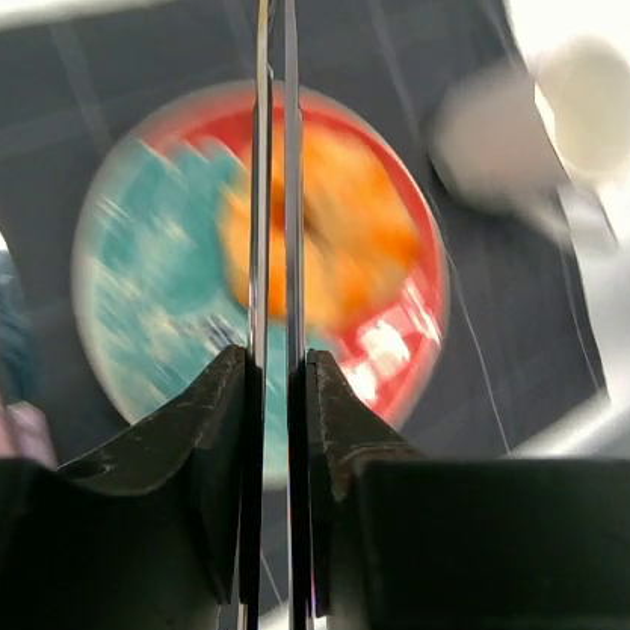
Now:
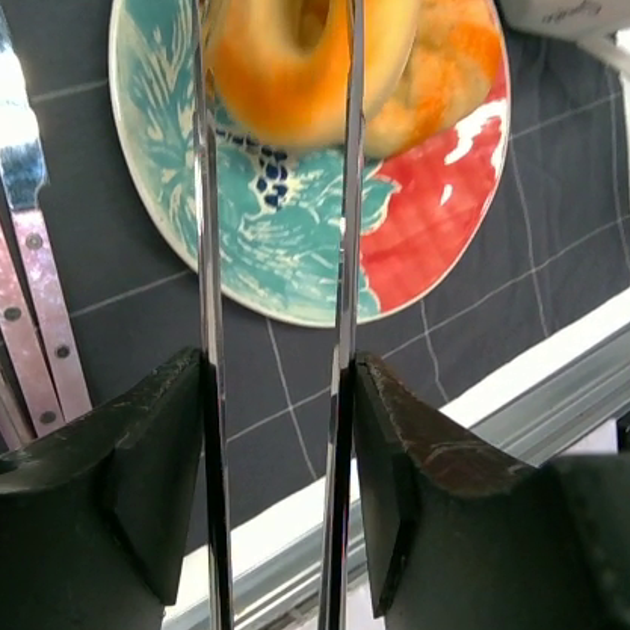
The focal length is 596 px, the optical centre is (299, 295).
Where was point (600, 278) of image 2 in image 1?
[566, 403]
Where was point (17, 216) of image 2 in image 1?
[10, 411]
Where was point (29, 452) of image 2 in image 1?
on the gripper
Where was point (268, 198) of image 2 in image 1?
hidden
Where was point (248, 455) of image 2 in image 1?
hidden
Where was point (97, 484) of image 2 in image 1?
on the gripper
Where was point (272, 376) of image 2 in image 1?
hidden
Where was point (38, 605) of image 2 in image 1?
on the gripper
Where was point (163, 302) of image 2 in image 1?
hidden
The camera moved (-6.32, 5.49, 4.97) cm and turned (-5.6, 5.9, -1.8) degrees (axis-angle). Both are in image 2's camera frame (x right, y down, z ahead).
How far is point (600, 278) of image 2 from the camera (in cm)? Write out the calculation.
Match in image 1: (566, 403)
Lens distortion: small
Without the rotation = (566, 403) rotated by (5.6, -5.9, 1.8) degrees = (490, 348)
Disparity in x = 490 - 600 = -110 px
Pixels from centre = 490 - 299 = 191 px
Depth = (focal length * move right - pixels from centre * move ahead) / disparity = (596 * (-6.32) - 191 * 4.97) / (-110) = (-3766.72 - 949.27) / (-110) = -4715.99 / (-110) = 42.9 cm
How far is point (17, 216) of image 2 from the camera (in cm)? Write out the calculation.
Match in image 1: (10, 411)
Lens distortion: small
Without the rotation = (10, 411) rotated by (5.6, -5.9, 1.8) degrees = (-68, 346)
Disparity in y = 346 - 216 = 130 px
Pixels from centre = 346 - 295 = 51 px
Depth = (focal length * move down - pixels from centre * move ahead) / disparity = (596 * 5.49 - 51 * 4.97) / 130 = (3272.04 - 253.47) / 130 = 3018.57 / 130 = 23.2 cm
